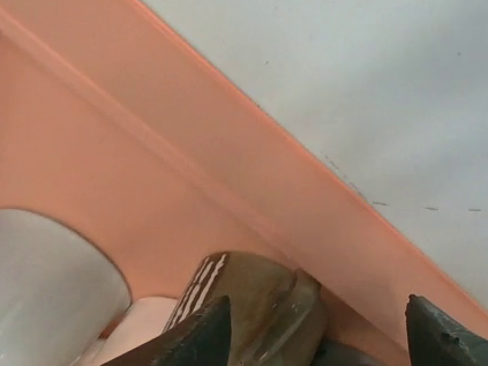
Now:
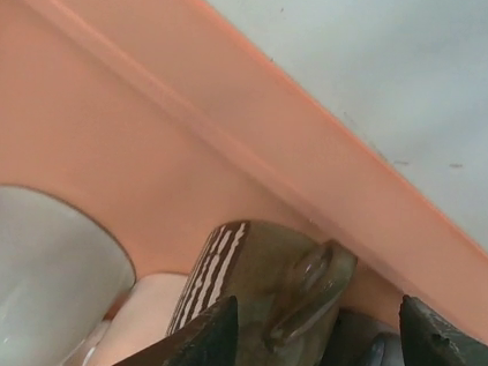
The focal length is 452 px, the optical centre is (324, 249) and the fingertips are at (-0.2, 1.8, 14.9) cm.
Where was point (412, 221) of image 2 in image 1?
[387, 257]
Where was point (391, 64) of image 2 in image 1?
[370, 113]
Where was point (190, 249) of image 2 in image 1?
[182, 276]
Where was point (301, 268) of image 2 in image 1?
[274, 295]
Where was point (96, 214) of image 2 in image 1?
[96, 239]
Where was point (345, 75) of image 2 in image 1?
[328, 122]
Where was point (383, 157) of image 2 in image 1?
[362, 196]
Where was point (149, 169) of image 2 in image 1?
[144, 201]
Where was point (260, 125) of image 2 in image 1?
[240, 168]
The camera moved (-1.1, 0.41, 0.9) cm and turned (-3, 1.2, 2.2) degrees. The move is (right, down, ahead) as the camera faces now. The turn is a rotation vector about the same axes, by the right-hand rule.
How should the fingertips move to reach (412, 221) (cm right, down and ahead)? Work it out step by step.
In image 1: (387, 257)
Lens distortion: small
Without the rotation = (387, 257) rotated by (3, -1.2, -2.2) degrees = (377, 231)
Parallax in x = 377 - 412 = -35 px
Pixels from centre = 377 - 324 = 53 px
Depth = (focal length * move right - pixels from centre * move ahead) / parallax = (452 * (-1.1) - 53 * 0.9) / (-35) = (-497.2 - 47.7) / (-35) = -544.9 / (-35) = 15.6 cm
Right of the camera = (x - centre x) * depth / focal length = (412 - 324) * 15.6 / 452 = 3.0 cm
Down from the camera = (y - centre y) * depth / focal length = (221 - 249) * 15.6 / 452 = -1.0 cm
From the fingertips = (right, down, depth) - fingertips = (3.0, -1.0, 15.6) - (-0.2, 1.8, 14.9) = (3.2, -2.8, 0.7) cm
Between the fingers? no
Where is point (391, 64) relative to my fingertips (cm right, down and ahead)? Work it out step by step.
In image 1: (370, 113)
Lens distortion: small
Without the rotation = (370, 113) rotated by (3, -1.2, -2.2) degrees = (355, 86)
Parallax in x = 355 - 391 = -36 px
Pixels from centre = 355 - 324 = 31 px
Depth = (focal length * move right - pixels from centre * move ahead) / parallax = (452 * (-1.1) - 31 * 0.9) / (-36) = (-497.2 - 27.9) / (-36) = -525.1 / (-36) = 14.6 cm
Right of the camera = (x - centre x) * depth / focal length = (391 - 324) * 14.6 / 452 = 2.2 cm
Down from the camera = (y - centre y) * depth / focal length = (64 - 249) * 14.6 / 452 = -6.0 cm
From the fingertips = (right, down, depth) - fingertips = (2.2, -6.0, 14.6) - (-0.2, 1.8, 14.9) = (2.4, -7.8, -0.3) cm
Between the fingers? no
